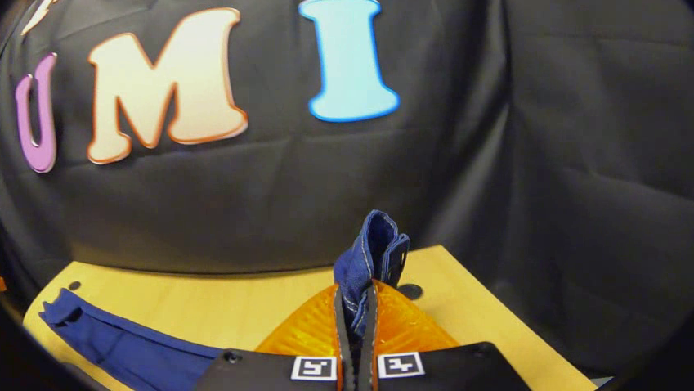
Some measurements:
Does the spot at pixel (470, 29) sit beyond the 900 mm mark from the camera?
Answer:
No
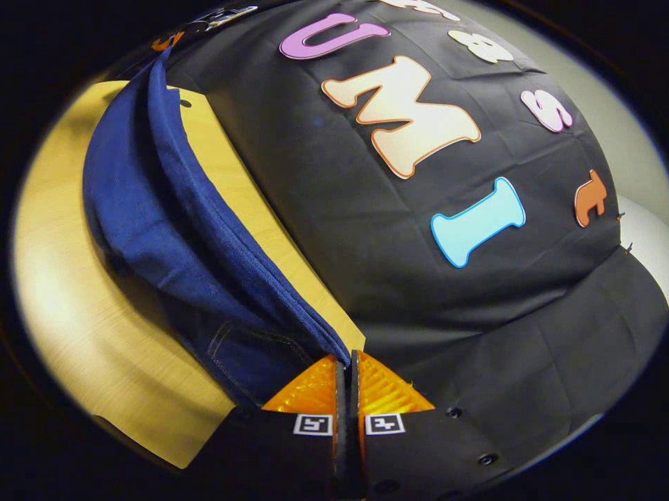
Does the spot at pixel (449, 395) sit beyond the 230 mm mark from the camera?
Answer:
Yes
